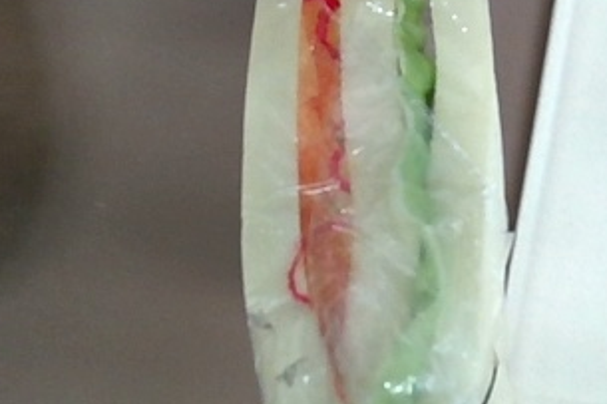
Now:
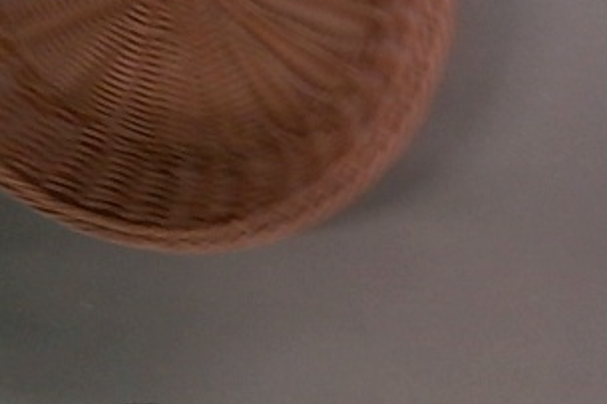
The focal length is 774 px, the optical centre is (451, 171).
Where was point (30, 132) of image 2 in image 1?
out of view
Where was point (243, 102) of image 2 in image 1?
out of view
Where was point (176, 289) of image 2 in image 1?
out of view
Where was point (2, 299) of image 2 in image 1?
out of view
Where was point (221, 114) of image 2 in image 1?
out of view
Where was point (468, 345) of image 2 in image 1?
out of view
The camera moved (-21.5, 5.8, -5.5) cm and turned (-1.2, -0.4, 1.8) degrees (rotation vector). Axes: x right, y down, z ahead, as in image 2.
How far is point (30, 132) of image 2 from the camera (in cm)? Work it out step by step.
Same point in image 1: out of view, so can't triangulate
Depth ≈ 41.8 cm
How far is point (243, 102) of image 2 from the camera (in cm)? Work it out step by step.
Same point in image 1: out of view, so can't triangulate
Depth ≈ 42.3 cm
